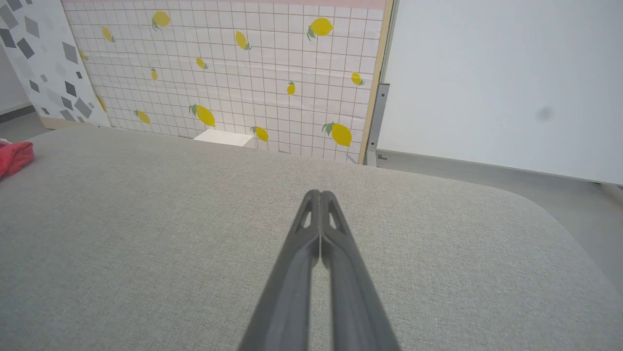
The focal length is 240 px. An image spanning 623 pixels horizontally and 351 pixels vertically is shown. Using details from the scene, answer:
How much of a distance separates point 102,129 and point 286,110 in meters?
0.573

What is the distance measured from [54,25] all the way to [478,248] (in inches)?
63.49

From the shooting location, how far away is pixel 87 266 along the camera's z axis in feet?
0.787

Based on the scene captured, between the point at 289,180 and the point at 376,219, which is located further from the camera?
the point at 289,180

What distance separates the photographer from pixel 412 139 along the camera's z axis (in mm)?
1084

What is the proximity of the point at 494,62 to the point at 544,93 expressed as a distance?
236mm

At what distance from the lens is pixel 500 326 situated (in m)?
0.216

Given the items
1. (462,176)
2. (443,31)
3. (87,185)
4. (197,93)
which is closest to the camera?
(87,185)

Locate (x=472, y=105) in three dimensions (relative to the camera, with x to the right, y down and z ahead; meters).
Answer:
(0.644, -0.277, 0.956)

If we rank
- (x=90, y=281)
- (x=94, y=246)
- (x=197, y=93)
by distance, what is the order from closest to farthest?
(x=90, y=281) < (x=94, y=246) < (x=197, y=93)

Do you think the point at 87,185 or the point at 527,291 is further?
the point at 87,185

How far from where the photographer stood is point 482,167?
1.085 metres

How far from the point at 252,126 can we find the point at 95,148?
0.607 meters

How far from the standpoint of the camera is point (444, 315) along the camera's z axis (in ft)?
0.722

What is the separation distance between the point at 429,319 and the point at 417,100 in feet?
3.116

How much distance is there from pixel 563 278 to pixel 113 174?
629mm

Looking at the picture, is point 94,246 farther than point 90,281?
Yes

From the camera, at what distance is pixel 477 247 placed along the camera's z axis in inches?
11.63

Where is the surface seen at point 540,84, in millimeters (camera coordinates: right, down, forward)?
(848, -338, 865)

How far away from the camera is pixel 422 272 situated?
257 mm

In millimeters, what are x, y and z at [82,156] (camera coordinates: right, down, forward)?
(-413, -33, 415)

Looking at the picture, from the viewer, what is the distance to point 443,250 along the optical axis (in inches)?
11.27

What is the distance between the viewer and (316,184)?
1.250 feet
